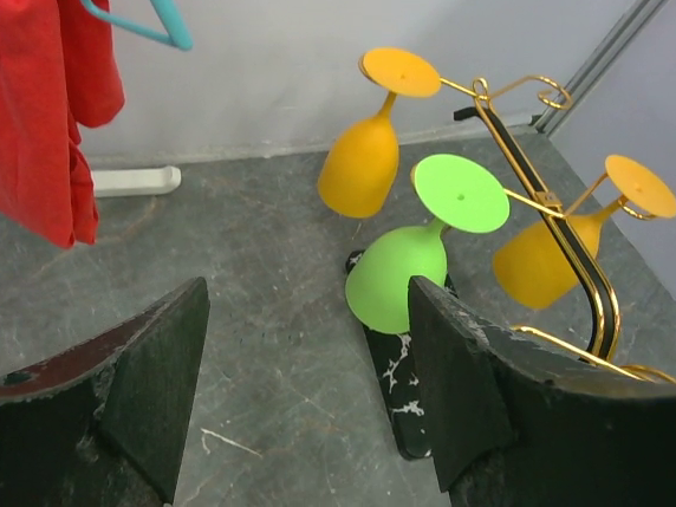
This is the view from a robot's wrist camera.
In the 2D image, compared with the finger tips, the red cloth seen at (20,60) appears higher.
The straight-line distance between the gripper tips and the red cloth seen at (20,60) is 0.22 m.
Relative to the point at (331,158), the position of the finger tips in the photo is lower.
